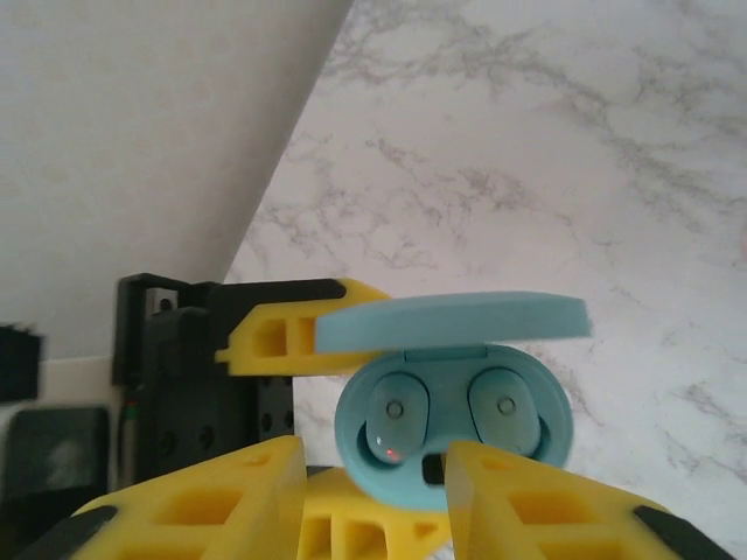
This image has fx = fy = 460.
Query: what's the forward distance to the earbud at (x=398, y=405) from the fingertips along the gripper's pointing direction
Measure in cm. Round it. Use a full sentence.
Result: The forward offset of the earbud at (x=398, y=405) from the gripper's fingertips along the gripper's pointing direction is 2 cm.
